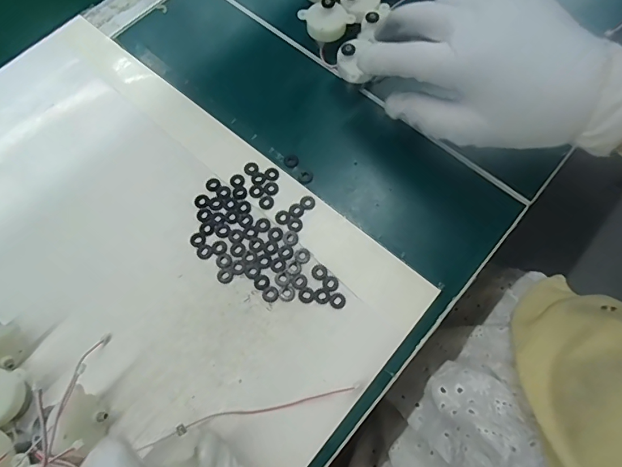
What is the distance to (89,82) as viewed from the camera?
34.9cm

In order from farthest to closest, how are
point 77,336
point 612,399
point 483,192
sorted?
point 483,192 → point 77,336 → point 612,399

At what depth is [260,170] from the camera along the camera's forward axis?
0.319m

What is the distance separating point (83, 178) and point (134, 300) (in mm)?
106

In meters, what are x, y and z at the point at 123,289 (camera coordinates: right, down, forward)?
(-0.126, 0.038, 0.291)

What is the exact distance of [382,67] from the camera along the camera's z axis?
11.40 inches

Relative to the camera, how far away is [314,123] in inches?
13.31

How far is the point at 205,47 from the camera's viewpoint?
36.8 centimetres

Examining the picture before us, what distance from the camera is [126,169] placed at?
0.325 meters

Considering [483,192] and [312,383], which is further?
[483,192]

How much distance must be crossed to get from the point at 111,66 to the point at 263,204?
18.0 centimetres

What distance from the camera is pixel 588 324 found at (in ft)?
1.193

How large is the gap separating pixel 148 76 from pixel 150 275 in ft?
0.555

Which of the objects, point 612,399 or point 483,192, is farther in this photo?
point 483,192

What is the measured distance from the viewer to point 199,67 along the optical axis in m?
0.359

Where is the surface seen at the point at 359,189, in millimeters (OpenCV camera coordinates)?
(35, -32, 315)

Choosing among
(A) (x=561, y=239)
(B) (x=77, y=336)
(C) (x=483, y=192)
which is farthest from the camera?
(A) (x=561, y=239)

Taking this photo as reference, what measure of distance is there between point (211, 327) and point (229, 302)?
0.064 ft

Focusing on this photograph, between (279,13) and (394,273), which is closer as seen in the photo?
(394,273)

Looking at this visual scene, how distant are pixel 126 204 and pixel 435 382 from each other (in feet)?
0.903

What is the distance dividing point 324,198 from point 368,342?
0.106 m

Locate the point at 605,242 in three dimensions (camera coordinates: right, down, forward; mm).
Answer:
(362, 12, 532)

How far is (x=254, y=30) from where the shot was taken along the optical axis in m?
0.374
